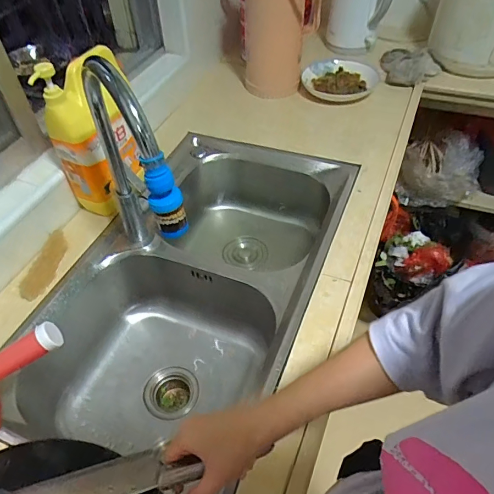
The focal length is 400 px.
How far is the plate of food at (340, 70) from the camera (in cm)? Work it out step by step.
Endpoints: (300, 77), (378, 83)
True size ≈ 21.0 cm
Apparent size = √((378 − 300)² + (83 − 77)²) = 78 px
Depth = focal length × true size / apparent size = 400 × 21.0 / 78 = 107.7 cm
